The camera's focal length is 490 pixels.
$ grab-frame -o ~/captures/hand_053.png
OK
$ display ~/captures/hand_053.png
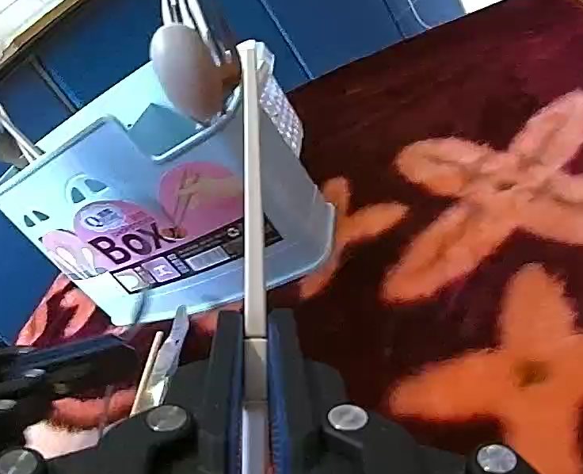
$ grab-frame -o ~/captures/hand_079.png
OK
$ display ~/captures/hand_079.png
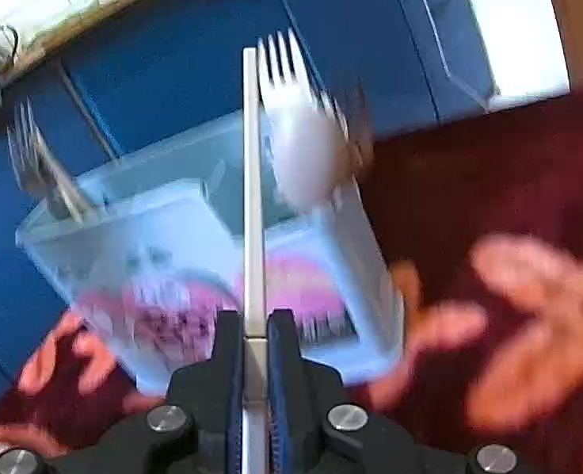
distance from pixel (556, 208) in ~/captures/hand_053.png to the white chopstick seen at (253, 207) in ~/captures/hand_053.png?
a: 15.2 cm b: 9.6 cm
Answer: a
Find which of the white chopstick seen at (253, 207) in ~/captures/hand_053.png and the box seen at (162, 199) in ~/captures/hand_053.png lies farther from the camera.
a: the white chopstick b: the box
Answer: b
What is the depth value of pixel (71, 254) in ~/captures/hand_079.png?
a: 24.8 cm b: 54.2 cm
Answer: a
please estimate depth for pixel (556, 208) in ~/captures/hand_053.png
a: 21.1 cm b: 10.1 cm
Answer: a
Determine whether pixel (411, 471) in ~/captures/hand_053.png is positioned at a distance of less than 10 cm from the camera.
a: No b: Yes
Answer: b
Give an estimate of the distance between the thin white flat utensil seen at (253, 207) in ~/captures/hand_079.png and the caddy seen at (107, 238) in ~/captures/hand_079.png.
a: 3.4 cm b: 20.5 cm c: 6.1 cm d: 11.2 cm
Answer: d
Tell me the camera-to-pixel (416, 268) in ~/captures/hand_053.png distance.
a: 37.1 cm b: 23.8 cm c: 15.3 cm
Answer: b
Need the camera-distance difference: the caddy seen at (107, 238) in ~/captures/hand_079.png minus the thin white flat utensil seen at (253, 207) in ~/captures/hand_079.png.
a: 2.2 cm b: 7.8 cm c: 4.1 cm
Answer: b
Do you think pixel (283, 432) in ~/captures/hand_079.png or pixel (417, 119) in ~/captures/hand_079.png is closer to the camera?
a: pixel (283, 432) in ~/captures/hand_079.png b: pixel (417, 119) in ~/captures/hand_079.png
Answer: a
